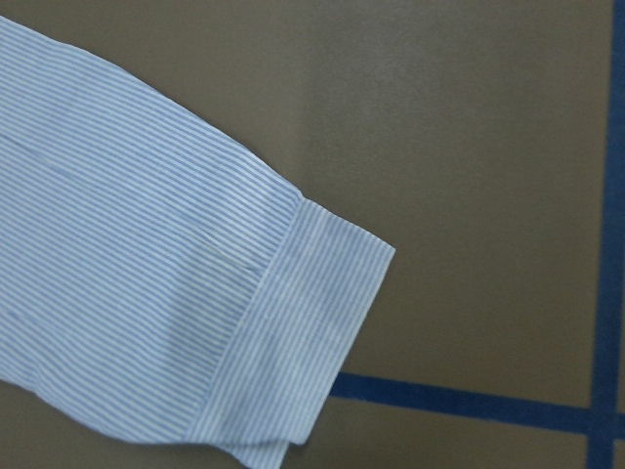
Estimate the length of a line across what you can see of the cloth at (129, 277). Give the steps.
True size ≈ 13.0 cm
Endpoints: (65, 412), (204, 121)
Size in pixels = √((204 − 65)² + (412 − 121)²) = 322 px
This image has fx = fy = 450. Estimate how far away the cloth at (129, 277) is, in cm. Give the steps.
Depth = focal length × true size / size in pixels = 450 × 13.0 / 322 = 18.2 cm
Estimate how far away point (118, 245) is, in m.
0.187
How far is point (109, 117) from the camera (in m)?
0.195
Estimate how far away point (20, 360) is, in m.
0.184
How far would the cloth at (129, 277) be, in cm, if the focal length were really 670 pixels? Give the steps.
Depth = focal length × true size / size in pixels = 670 × 13.0 / 322 = 27.0 cm
